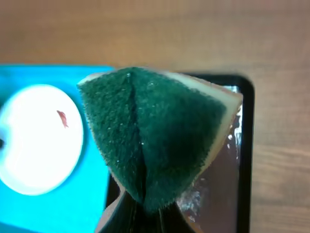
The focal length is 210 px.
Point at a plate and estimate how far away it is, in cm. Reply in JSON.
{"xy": [39, 140], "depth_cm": 37.9}
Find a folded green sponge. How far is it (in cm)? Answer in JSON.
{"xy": [155, 135], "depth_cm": 6.7}
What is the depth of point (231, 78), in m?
0.290
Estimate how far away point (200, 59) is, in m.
0.339
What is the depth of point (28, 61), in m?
0.426
